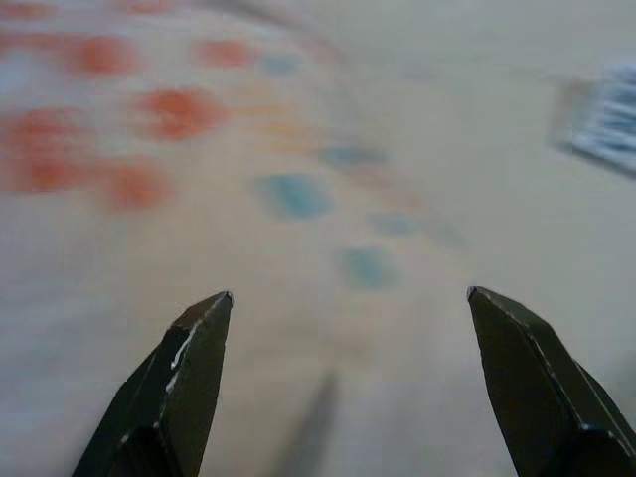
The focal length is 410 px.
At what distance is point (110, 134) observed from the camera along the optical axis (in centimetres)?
18.9

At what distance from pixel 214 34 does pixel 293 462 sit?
0.749ft

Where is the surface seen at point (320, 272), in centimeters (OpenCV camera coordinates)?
(0.0, 1.5, 17.3)

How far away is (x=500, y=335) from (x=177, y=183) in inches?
5.74

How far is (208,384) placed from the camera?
92 millimetres

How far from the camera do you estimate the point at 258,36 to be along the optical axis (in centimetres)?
24.8

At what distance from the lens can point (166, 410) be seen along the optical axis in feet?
0.228

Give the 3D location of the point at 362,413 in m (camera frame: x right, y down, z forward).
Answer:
(0.017, 0.072, 0.165)

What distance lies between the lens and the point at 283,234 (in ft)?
0.584

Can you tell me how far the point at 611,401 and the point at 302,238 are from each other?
12.8cm

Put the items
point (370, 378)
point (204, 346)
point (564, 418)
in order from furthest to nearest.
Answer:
point (370, 378) > point (204, 346) > point (564, 418)

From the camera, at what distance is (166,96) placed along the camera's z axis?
0.672 ft

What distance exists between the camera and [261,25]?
256 millimetres

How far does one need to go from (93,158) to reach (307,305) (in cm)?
11.7

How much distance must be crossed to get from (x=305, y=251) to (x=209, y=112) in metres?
0.090

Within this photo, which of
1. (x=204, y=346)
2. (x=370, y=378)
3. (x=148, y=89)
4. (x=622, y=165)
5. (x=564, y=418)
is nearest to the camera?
(x=564, y=418)

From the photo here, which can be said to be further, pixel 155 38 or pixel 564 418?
pixel 155 38

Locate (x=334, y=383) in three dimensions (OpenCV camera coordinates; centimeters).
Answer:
(0.5, 5.8, 16.2)

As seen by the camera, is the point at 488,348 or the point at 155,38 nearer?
the point at 488,348

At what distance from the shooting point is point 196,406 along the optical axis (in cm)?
8.3

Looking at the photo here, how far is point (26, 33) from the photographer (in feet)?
0.755

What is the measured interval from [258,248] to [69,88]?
0.131 m

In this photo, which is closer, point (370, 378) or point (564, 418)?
point (564, 418)
